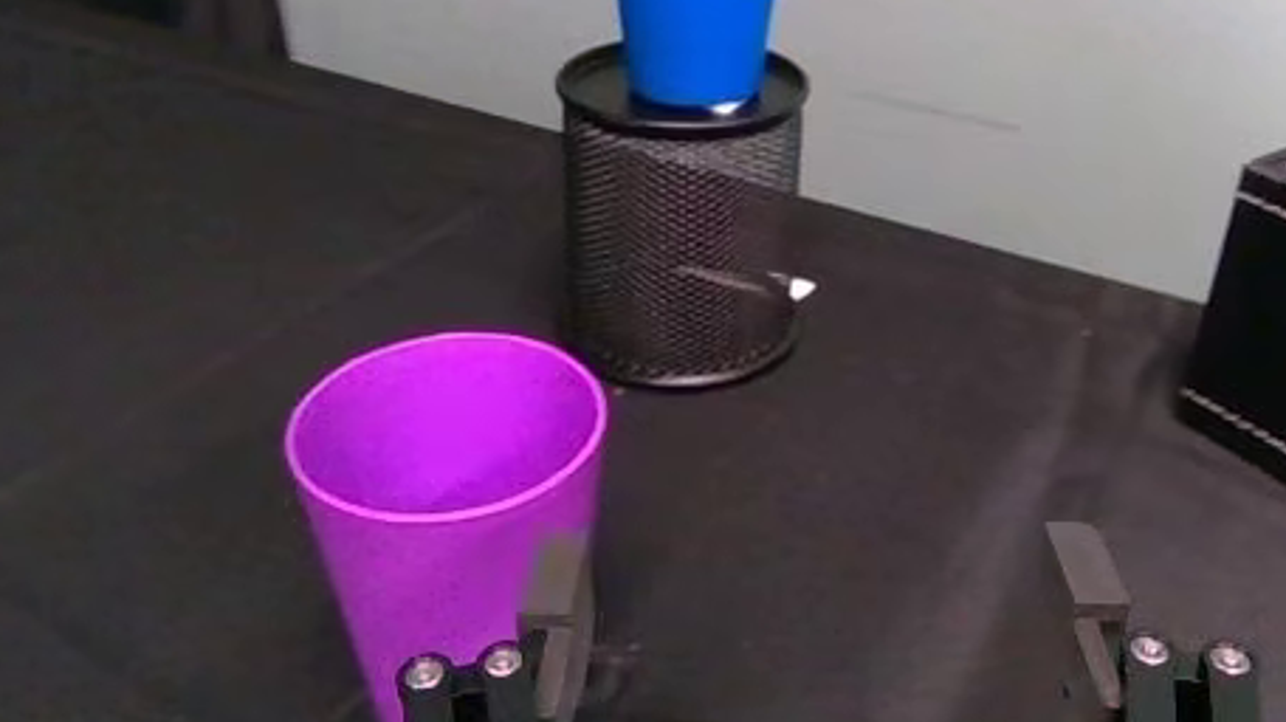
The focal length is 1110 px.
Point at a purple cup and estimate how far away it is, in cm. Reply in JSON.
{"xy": [444, 452], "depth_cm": 25.9}
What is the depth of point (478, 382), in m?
0.257
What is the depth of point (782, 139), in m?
0.354
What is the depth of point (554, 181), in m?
0.525
